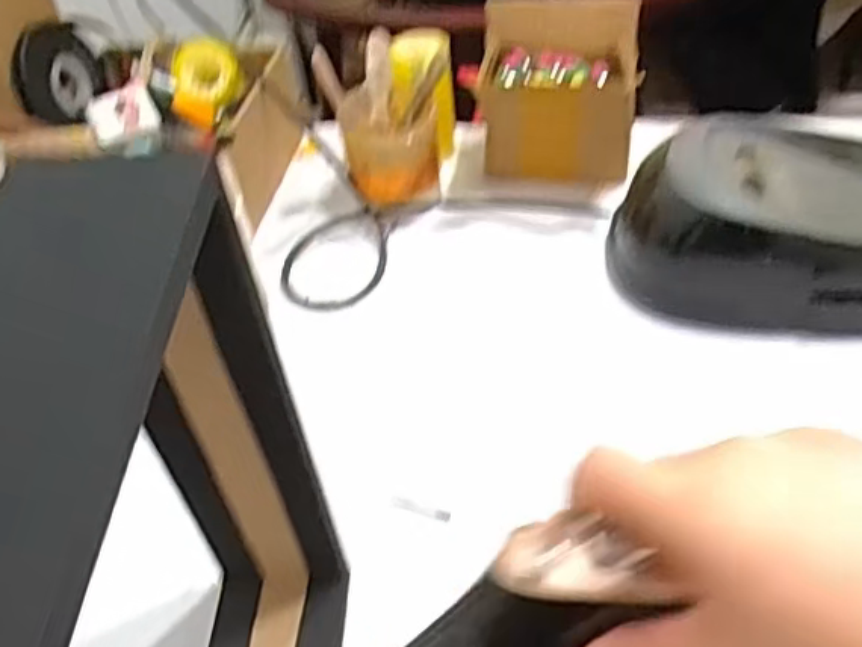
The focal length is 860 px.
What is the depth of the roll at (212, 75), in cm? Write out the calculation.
Edges: (170, 73), (243, 73)
True size ~ 6.1 cm
Size in the image = 243 - 170 = 73 px
Distance from the camera = focal length * true size / size in the image = 860 * 6.1 / 73 = 71.9 cm
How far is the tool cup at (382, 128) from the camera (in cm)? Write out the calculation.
Edges: (380, 28), (380, 207)
True size ~ 15.3 cm
Size in the image = 207 - 28 = 179 px
Distance from the camera = focal length * true size / size in the image = 860 * 15.3 / 179 = 73.5 cm
